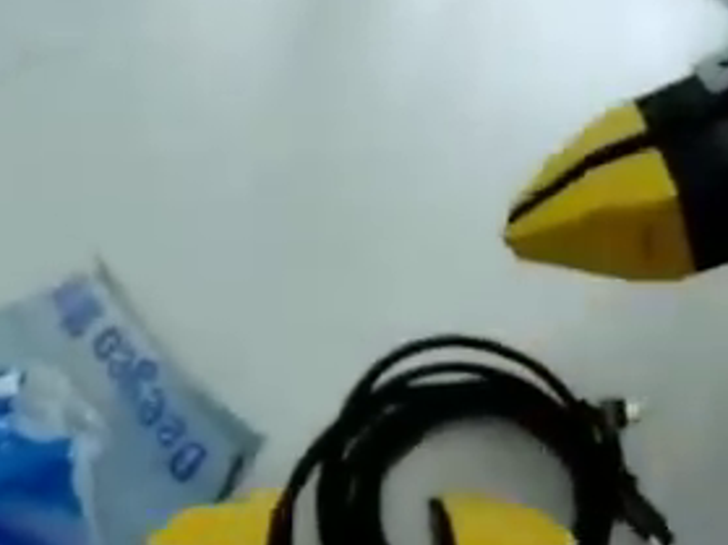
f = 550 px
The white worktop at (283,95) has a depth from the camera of 32.8 cm.
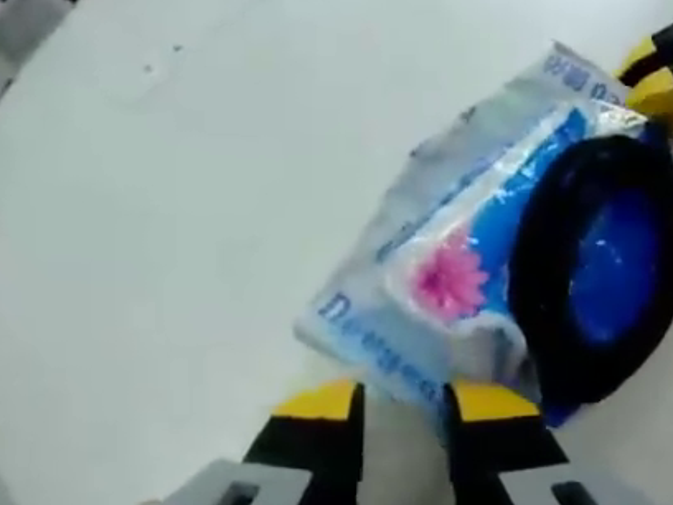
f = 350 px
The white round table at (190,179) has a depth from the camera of 20.6 cm.
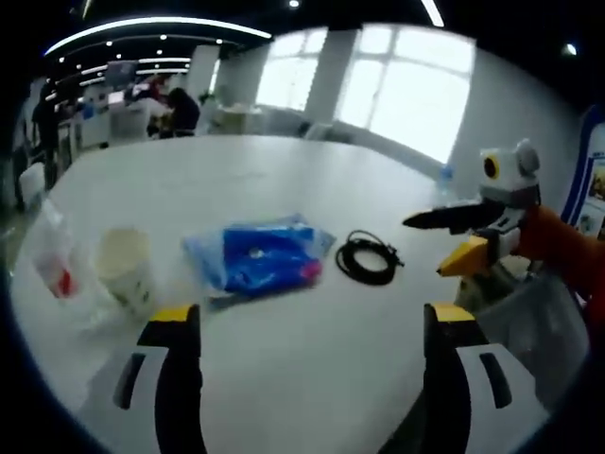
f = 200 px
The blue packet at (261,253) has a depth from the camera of 24.5 cm.
